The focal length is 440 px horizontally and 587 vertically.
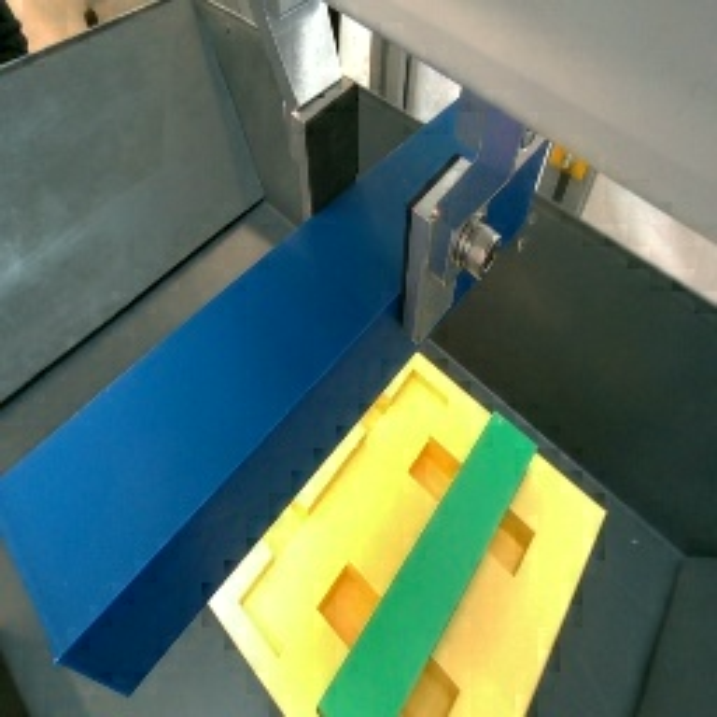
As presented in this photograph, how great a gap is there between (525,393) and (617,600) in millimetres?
149

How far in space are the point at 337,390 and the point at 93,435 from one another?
6.7 cm

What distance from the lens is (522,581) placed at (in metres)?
0.304

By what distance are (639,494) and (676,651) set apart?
9.4cm

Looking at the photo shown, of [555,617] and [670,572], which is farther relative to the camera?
[670,572]

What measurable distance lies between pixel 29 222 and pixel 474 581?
484 millimetres

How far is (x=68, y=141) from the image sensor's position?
0.459m

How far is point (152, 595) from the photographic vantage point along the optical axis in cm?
10.6

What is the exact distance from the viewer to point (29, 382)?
431 millimetres

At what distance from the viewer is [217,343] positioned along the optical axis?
131mm

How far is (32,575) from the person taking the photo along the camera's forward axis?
0.325 feet

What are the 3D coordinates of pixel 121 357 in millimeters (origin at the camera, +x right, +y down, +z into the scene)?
(-239, -1, 454)

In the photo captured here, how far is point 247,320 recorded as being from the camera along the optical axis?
0.136 metres

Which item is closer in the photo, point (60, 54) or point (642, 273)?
point (642, 273)

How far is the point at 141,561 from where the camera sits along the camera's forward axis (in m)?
0.099

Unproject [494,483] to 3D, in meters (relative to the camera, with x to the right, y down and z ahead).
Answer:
(0.102, 0.067, 0.310)

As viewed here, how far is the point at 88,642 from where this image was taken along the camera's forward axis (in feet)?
0.313

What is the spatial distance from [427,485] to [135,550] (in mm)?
292

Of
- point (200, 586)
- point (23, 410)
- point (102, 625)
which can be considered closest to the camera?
point (102, 625)

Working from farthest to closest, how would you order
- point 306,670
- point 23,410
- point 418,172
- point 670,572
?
point 23,410 > point 670,572 > point 306,670 > point 418,172

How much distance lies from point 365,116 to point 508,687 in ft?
1.261

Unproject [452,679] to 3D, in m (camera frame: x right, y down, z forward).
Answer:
(0.065, 0.153, 0.275)

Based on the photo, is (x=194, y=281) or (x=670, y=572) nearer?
(x=670, y=572)
